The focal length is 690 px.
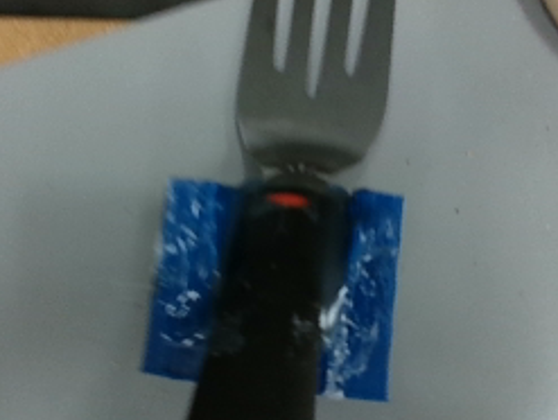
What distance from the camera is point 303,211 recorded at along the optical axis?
0.480 ft

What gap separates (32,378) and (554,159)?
14.9 cm

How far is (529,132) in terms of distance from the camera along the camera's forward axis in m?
0.19

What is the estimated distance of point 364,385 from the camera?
13.5 cm

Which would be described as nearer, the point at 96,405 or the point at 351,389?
the point at 351,389

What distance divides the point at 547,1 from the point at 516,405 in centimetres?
11.1

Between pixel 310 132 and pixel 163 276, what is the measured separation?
0.07 meters

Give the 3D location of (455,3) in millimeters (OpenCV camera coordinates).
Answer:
(52, -61, 206)

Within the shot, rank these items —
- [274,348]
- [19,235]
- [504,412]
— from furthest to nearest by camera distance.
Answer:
[19,235] → [504,412] → [274,348]

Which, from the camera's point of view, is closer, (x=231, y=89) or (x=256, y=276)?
(x=256, y=276)

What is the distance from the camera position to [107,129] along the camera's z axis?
7.80 inches

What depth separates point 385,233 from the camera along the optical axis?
137 millimetres

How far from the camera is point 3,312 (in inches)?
7.19

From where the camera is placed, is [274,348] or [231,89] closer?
[274,348]

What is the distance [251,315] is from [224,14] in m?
0.11

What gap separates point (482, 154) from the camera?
19.0cm

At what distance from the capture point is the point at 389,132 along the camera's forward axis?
194 mm

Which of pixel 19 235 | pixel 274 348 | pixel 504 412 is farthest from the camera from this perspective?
pixel 19 235

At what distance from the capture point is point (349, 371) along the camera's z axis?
0.442ft

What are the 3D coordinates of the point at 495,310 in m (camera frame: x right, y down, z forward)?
(0.055, 0.026, 0.176)

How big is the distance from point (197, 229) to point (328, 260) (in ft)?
0.09

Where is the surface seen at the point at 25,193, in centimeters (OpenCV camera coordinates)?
(-7.0, -0.5, 19.3)
